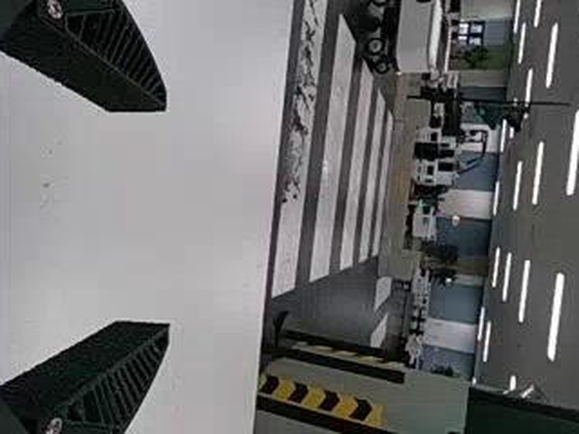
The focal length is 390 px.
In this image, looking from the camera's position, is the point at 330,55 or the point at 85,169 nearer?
the point at 85,169

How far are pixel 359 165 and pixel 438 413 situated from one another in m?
2.794

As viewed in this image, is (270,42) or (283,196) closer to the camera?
(270,42)

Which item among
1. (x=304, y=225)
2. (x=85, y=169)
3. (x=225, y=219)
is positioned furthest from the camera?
(x=304, y=225)

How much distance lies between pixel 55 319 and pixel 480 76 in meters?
14.146

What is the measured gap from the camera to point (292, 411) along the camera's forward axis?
1.518m

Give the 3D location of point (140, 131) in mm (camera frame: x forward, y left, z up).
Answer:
(367, 136, 79)

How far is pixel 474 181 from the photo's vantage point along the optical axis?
1152.8 cm

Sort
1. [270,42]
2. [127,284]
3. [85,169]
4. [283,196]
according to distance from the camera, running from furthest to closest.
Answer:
[283,196]
[270,42]
[127,284]
[85,169]

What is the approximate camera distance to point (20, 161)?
273 millimetres

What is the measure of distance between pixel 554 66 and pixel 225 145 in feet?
28.993

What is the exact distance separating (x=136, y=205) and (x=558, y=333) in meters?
6.441

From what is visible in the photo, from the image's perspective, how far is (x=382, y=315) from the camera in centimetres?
780.6

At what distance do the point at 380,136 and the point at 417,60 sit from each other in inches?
56.73

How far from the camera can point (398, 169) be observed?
7.029 metres

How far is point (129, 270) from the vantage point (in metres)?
0.373

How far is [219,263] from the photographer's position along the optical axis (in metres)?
0.515

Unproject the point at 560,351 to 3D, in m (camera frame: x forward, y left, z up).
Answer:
(5.087, -3.675, -1.835)

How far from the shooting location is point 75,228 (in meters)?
0.317

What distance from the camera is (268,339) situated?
2.486m

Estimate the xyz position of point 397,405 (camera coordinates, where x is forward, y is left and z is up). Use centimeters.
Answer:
(226.6, -63.3, -111.0)

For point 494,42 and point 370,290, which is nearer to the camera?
point 370,290

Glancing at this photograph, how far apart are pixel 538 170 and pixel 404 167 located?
2.802 m
